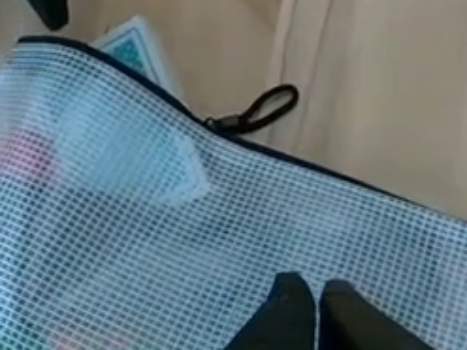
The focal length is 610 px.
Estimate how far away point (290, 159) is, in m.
0.273
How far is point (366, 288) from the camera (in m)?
0.252
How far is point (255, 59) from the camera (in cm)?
29.0
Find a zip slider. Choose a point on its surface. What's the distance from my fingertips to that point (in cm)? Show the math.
Where the fingertips would meet: at (314, 302), depth ≈ 11.0 cm
Zip slider: at (238, 125), depth ≈ 28.2 cm
Forward = object depth − fingertip depth = 28.2 − 11.0 = 17.2 cm
Right of the fingertips ≈ -1.9 cm
Down from the fingertips ≈ -5.2 cm
Distance = √(forward² + right² + down²) = √(17.2² + (-1.9)² + (-5.2)²) = 18.1 cm
